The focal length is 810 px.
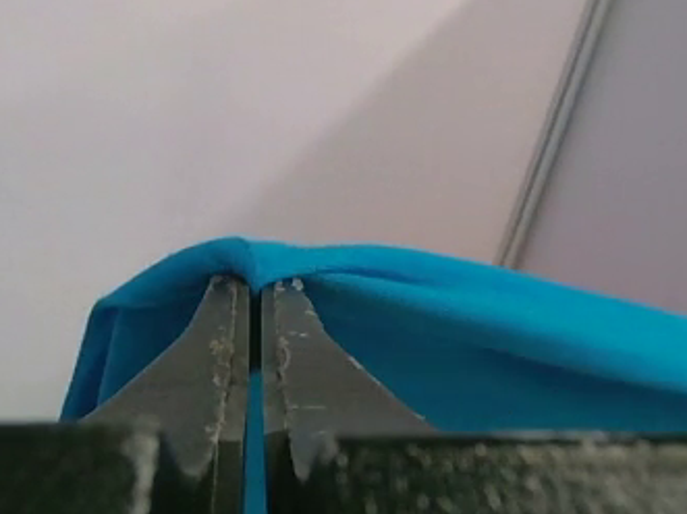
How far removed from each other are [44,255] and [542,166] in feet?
2.457

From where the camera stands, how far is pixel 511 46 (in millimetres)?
1145

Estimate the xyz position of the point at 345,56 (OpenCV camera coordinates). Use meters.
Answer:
(0.002, -0.252, 1.007)

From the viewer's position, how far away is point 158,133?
3.016 feet

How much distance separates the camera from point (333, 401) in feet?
0.286

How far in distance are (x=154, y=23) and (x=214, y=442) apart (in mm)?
849

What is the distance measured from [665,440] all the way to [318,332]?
7.5 centimetres

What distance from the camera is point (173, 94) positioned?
2.969 ft

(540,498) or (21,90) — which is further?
(21,90)

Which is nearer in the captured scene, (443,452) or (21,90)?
(443,452)

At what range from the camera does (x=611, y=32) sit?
3.856 ft

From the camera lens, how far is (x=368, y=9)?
0.993 metres

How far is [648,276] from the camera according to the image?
3.750 feet

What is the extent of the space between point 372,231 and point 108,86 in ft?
1.490

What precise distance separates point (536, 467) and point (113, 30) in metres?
0.874

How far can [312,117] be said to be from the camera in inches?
40.25

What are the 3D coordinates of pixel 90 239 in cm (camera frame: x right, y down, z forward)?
(-29.9, -2.1, 93.6)

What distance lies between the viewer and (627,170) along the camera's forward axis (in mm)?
1164

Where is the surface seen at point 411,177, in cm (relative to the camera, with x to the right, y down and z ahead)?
(9.5, -11.5, 116.0)

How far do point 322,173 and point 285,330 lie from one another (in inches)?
38.27
